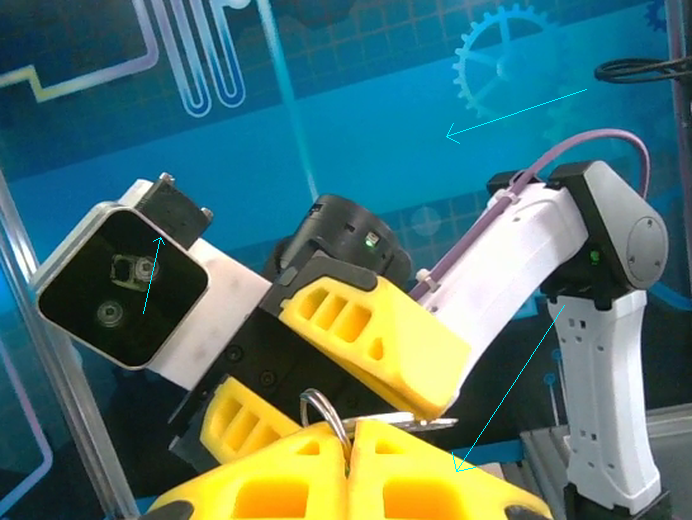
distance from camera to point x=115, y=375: 85 centimetres.
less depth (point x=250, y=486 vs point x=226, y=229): Point x=250, y=486.
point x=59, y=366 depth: 82 centimetres.
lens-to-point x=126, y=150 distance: 75 centimetres.
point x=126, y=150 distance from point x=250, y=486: 78 centimetres.
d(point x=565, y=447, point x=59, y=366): 83 centimetres.
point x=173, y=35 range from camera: 70 centimetres.
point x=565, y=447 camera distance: 74 centimetres.
